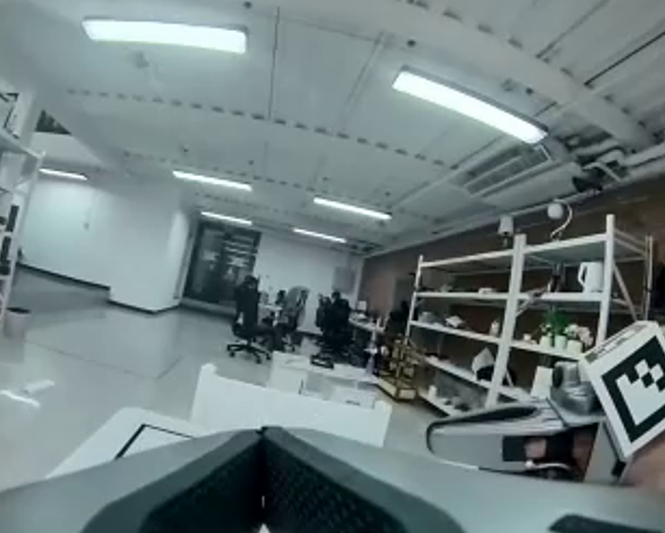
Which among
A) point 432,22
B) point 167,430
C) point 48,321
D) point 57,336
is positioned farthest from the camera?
point 48,321

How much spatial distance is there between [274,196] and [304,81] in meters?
2.649

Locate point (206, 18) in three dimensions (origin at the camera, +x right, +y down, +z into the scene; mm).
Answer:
(-862, -1905, 2012)

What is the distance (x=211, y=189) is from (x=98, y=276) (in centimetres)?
237.9

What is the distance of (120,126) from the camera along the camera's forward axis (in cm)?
385.9

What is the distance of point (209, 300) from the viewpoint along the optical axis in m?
5.191

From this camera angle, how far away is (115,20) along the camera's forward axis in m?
1.553

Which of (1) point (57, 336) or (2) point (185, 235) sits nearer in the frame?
(1) point (57, 336)

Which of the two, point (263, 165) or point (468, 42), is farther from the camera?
point (263, 165)

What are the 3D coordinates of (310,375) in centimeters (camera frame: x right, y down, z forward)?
(-17.6, 99.5, 289.8)

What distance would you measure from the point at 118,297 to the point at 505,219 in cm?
548.0

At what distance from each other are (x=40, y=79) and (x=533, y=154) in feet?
17.173

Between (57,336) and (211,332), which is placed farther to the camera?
(211,332)

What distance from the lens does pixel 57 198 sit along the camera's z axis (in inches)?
164.70

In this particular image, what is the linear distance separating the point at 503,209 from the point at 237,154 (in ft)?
12.487

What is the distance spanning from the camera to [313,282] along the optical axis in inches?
226.51

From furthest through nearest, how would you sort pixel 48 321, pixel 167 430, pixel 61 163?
pixel 61 163, pixel 48 321, pixel 167 430

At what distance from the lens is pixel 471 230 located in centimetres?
497.0

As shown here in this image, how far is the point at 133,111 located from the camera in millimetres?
3413

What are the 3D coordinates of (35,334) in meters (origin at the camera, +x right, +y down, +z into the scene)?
(-3.094, 0.739, 2.541)

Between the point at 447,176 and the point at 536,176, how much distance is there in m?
1.133

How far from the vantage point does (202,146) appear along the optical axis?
173.35 inches

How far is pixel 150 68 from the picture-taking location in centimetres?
213.8
